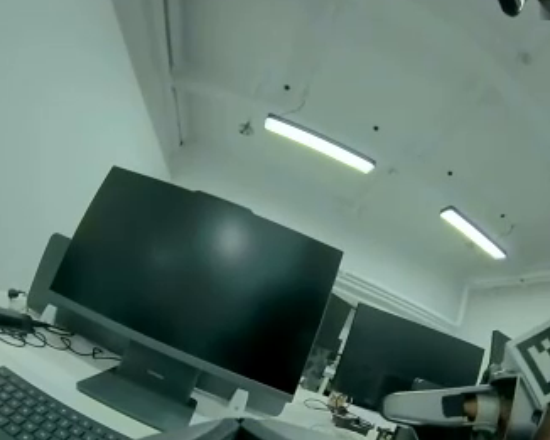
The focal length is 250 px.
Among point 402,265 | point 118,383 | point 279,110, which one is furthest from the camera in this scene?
point 402,265

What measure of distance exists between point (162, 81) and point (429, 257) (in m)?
4.385

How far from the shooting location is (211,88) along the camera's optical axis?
295.7 cm

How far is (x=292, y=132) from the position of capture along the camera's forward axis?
2625 millimetres

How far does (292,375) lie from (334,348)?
732mm

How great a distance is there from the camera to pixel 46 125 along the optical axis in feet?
3.952

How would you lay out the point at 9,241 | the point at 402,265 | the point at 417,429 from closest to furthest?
the point at 417,429
the point at 9,241
the point at 402,265

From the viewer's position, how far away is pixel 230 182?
3696 mm

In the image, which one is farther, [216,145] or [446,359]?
[216,145]

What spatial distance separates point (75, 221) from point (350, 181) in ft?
11.000

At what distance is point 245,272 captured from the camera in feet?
1.523

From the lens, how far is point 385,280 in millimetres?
3547

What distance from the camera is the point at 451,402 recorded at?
0.504 feet

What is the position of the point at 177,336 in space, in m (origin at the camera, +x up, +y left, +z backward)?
(-0.200, 0.170, -0.391)

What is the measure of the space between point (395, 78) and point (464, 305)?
355.0cm

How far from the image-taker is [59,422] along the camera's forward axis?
16.8cm

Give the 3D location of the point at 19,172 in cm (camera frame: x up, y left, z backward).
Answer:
(37.3, 139.4, -106.0)

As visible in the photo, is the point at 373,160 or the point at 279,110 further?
the point at 279,110

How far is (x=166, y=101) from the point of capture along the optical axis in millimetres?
2931

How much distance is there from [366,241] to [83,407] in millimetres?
3845

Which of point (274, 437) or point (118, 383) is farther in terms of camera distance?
point (118, 383)

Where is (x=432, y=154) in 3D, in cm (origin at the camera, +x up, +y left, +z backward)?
(84.4, -185.0, -293.0)

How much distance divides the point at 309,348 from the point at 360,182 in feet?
11.542
